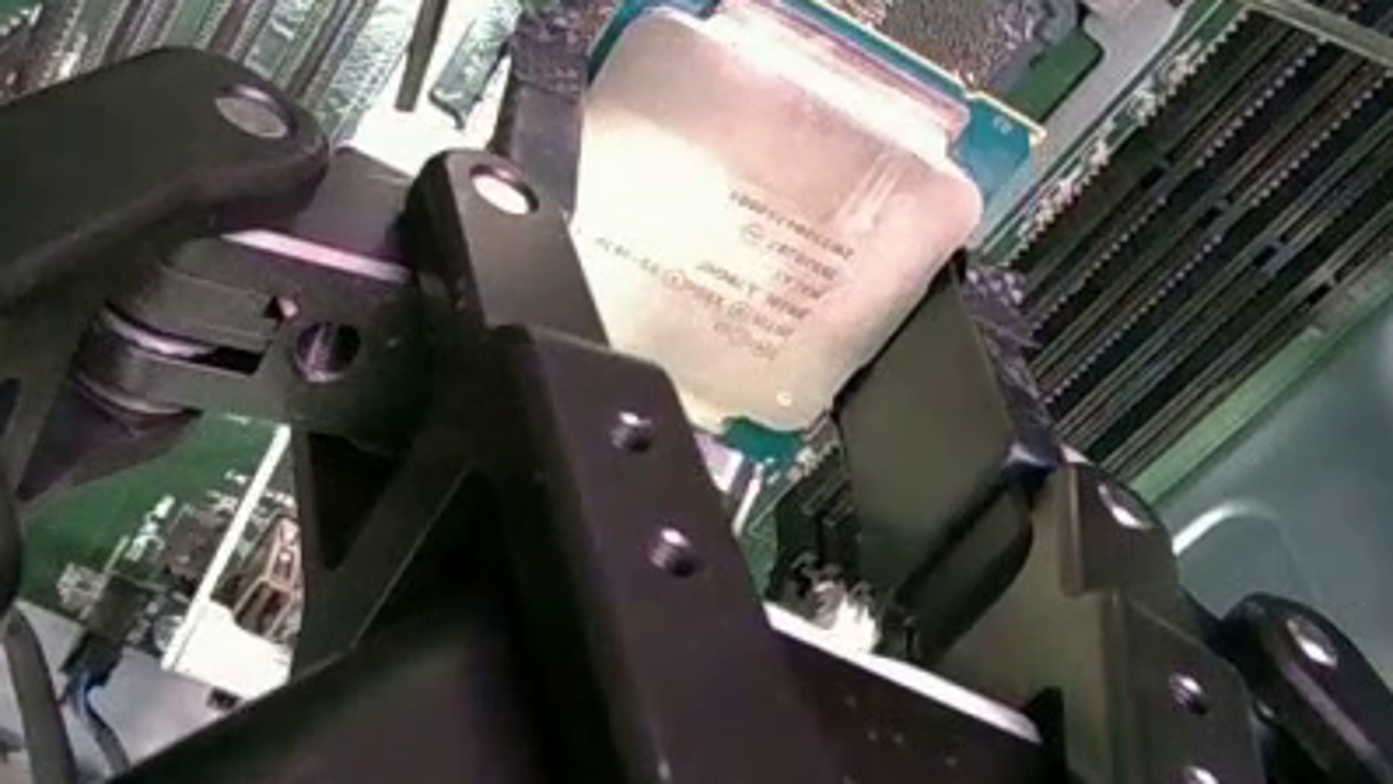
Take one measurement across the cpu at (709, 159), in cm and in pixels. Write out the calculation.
True span ≈ 4.3 cm
Opposite edges: (590, 74), (914, 306)
Span in the image = √((914 - 590)² + (306 - 74)²) = 398 px
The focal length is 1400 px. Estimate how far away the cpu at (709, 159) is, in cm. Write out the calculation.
Distance from the camera = focal length × true span / span in the image = 1400 × 4.3 / 398 = 15.1 cm
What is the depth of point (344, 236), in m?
0.106
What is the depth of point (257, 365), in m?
0.104
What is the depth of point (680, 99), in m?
0.138
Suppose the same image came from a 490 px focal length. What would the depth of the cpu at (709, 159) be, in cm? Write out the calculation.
Distance from the camera = focal length × true span / span in the image = 490 × 4.3 / 398 = 5.3 cm
